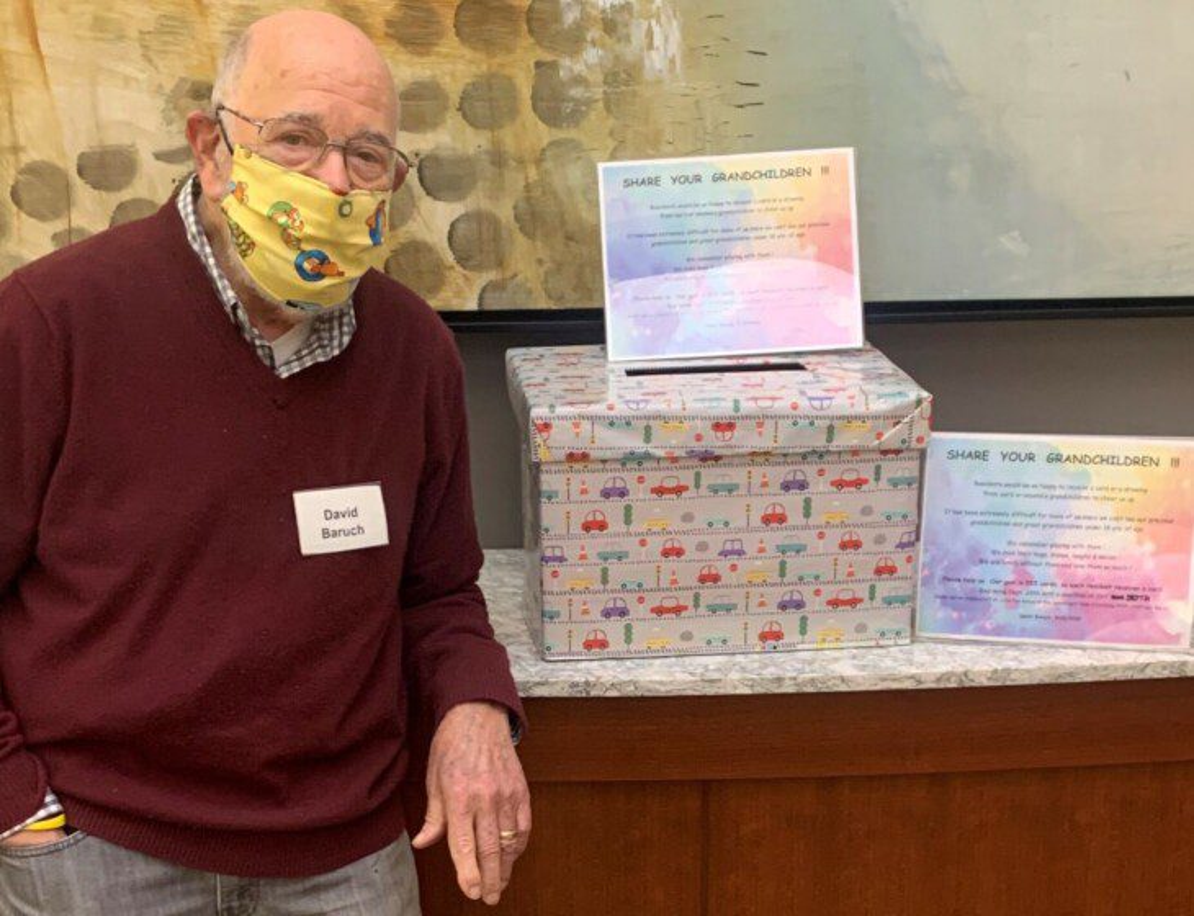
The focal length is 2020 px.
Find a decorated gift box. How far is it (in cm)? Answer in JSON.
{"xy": [718, 502], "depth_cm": 190.7}
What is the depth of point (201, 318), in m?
1.64
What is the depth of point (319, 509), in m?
1.66
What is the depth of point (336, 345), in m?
1.69
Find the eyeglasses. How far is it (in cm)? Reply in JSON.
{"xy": [314, 146], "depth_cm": 162.5}
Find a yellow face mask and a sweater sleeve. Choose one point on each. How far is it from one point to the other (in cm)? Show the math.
Yellow face mask: pixel (303, 231), depth: about 161.4 cm
Sweater sleeve: pixel (448, 574), depth: about 183.5 cm
Difference in the image plane: about 30.4 cm
Depth difference = 183.5 - 161.4 = 22.1 cm
Total distance = sqrt(difference in the image plane^2 + depth difference^2) = sqrt(30.4^2 + 22.1^2) = 37.6 cm
